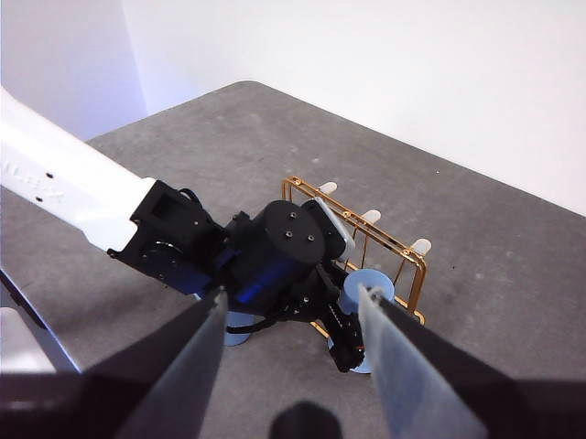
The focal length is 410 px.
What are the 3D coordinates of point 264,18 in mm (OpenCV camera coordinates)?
(-89, -491, 1019)

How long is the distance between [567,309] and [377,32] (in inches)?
24.49

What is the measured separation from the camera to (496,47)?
2.400ft

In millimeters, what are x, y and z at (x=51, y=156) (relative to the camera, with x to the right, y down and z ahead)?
(-187, -46, 312)

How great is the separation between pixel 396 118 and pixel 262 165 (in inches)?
12.86

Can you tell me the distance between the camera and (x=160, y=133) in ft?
3.10

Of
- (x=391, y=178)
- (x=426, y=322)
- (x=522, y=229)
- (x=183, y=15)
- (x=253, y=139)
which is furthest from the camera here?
(x=183, y=15)

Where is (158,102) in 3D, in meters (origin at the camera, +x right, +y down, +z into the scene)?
(-0.513, -0.420, 1.503)

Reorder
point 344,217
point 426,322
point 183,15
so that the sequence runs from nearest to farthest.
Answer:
point 344,217
point 426,322
point 183,15

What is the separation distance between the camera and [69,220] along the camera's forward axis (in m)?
0.34

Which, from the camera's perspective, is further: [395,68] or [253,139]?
[253,139]

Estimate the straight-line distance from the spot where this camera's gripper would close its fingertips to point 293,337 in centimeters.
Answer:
46.1

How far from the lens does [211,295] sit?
11.8 centimetres

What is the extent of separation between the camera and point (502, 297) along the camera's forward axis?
631mm

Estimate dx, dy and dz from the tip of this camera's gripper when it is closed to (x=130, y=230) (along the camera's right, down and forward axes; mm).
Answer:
(-135, -17, 197)

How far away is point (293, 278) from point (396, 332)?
9.62 inches

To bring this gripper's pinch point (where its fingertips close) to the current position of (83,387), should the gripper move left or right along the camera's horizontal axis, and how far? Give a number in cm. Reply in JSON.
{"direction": "left", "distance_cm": 2.9}

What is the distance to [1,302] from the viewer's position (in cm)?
60.6

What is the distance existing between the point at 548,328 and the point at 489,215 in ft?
0.79

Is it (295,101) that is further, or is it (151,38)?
(151,38)

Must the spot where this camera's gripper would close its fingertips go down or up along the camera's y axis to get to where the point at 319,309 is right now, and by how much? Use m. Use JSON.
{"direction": "down", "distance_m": 0.061}

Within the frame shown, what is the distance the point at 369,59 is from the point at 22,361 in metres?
0.83

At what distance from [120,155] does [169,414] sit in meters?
0.89

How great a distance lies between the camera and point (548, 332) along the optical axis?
0.59 m

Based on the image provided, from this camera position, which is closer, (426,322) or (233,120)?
(426,322)

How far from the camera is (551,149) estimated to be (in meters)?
0.76

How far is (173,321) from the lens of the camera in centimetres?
10.2
